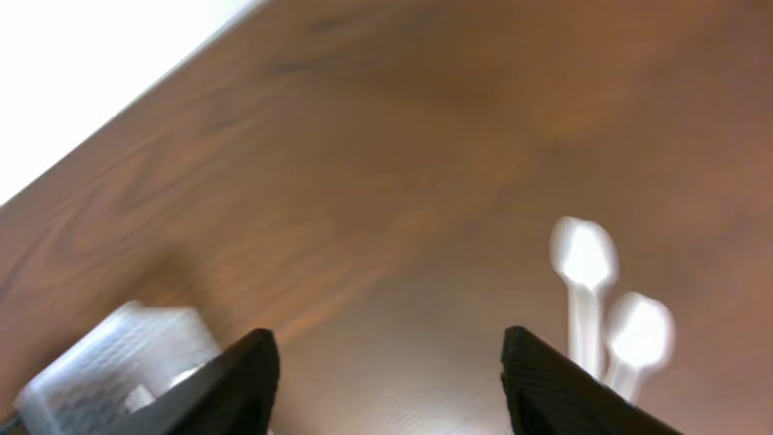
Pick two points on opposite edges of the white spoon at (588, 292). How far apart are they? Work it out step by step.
True span ≈ 14.6 cm
Edges: (578, 219), (601, 375)
Span in the image = √((601 - 578)² + (375 - 219)²) = 158 px
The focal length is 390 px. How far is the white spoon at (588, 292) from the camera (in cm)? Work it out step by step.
Depth = focal length · true span / span in the image = 390 · 14.6 / 158 = 36.0 cm
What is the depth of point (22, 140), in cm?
42.5
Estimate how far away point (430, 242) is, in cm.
40.0
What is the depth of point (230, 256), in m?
0.431
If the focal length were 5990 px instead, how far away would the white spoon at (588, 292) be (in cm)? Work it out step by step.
Depth = focal length · true span / span in the image = 5990 · 14.6 / 158 = 553.5 cm
